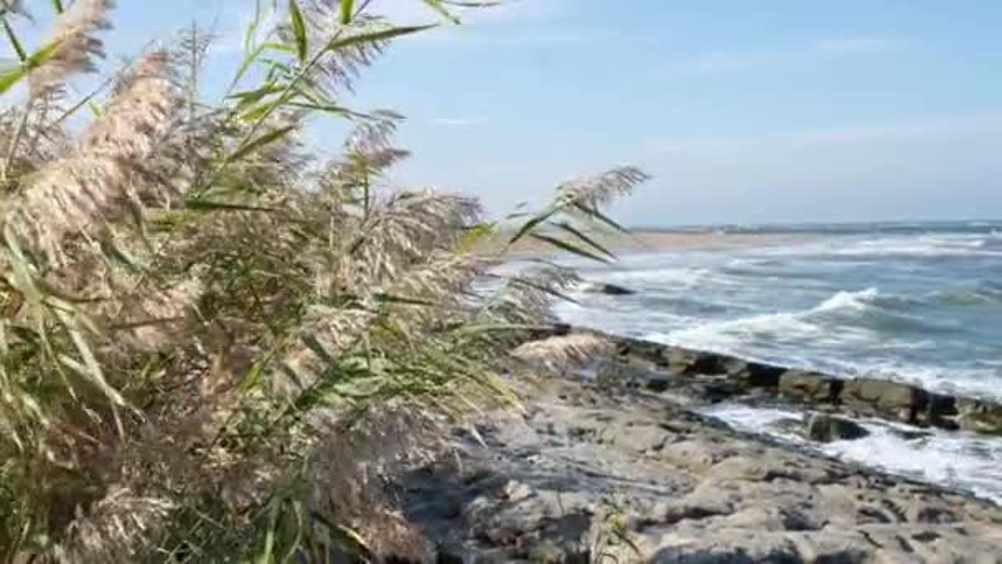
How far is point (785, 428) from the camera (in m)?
11.047
